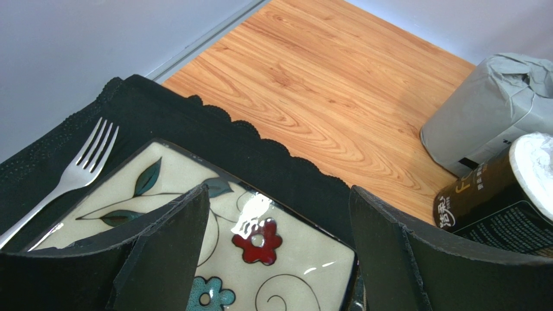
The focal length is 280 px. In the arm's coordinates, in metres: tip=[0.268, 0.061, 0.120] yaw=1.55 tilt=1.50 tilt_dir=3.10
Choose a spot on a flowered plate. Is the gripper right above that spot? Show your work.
Flowered plate: at (275, 266)
Going straight down, the gripper lands at: (254, 248)
Error right in the image ≈ 0.017 m
Error up in the image ≈ -0.012 m
Image right, in the arm's axes = (cos(yaw), sin(yaw)) = (cos(1.55), sin(1.55)) = (0.021, 1.000)
Image up, in the arm's axes = (-sin(yaw), cos(yaw)) = (-1.000, 0.021)
Move = error right · image right + error up · image up = 0.017 · (0.021, 1.000) + (-0.012) · (-1.000, 0.021) = (0.012, 0.017) m
New position = tip + move = (0.268, 0.061) + (0.012, 0.017) = (0.280, 0.078) m
Distance to move = √(0.012² + 0.017²) = 0.021 m
Lined up (within 0.02 m)? 0.021 ≥ 0.02, so no
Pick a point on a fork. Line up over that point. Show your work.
Fork: at (81, 172)
Going straight down, the gripper lands at: (254, 248)
Error right in the image ≈ -0.152 m
Error up in the image ≈ 0.057 m
Image right, in the arm's axes = (cos(yaw), sin(yaw)) = (cos(1.55), sin(1.55)) = (0.021, 1.000)
Image up, in the arm's axes = (-sin(yaw), cos(yaw)) = (-1.000, 0.021)
Move = error right · image right + error up · image up = -0.152 · (0.021, 1.000) + 0.057 · (-1.000, 0.021) = (-0.060, -0.151) m
New position = tip + move = (0.268, 0.061) + (-0.060, -0.151) = (0.208, -0.090) m
Distance to move = √((-0.060)² + (-0.151)²) = 0.162 m
Lined up already (within 0.02 m)? 0.162 ≥ 0.02, so no
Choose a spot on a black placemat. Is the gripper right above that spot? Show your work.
Black placemat: at (154, 113)
Going straight down, the gripper lands at: (254, 248)
Error right in the image ≈ -0.109 m
Error up in the image ≈ 0.126 m
Image right, in the arm's axes = (cos(yaw), sin(yaw)) = (cos(1.55), sin(1.55)) = (0.021, 1.000)
Image up, in the arm's axes = (-sin(yaw), cos(yaw)) = (-1.000, 0.021)
Move = error right · image right + error up · image up = -0.109 · (0.021, 1.000) + 0.126 · (-1.000, 0.021) = (-0.128, -0.106) m
New position = tip + move = (0.268, 0.061) + (-0.128, -0.106) = (0.140, -0.045) m
Distance to move = √((-0.128)² + (-0.106)²) = 0.166 m
Lined up (within 0.02 m)? 0.166 ≥ 0.02, so no
